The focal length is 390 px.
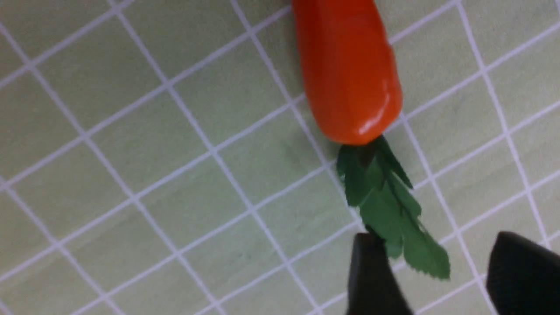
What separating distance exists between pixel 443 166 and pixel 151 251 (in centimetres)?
16.4

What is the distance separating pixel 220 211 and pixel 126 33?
96 millimetres

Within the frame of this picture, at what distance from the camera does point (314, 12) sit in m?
0.15

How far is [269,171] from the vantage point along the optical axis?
0.20m

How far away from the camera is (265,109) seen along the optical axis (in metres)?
0.20

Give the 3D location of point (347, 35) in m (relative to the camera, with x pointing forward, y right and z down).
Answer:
(0.155, 0.025, -0.050)

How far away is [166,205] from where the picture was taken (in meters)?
0.20

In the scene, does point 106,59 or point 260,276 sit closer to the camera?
point 106,59

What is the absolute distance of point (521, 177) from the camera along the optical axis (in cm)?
22.8

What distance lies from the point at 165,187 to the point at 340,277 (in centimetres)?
11.1

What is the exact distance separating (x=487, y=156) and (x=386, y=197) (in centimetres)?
8.7

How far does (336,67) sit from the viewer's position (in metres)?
0.16

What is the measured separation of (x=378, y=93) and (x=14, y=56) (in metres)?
0.16

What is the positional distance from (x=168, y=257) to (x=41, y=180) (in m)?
0.07

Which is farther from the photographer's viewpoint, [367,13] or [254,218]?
[254,218]

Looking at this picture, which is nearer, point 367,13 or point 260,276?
point 367,13

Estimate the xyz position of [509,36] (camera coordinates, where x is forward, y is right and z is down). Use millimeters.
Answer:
(205, 117, -65)

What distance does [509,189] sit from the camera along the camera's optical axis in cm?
22.9

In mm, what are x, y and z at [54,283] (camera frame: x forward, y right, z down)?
(204, -117, 62)

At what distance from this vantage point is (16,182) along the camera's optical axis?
18.8 centimetres

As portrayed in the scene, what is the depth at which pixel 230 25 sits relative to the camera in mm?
184
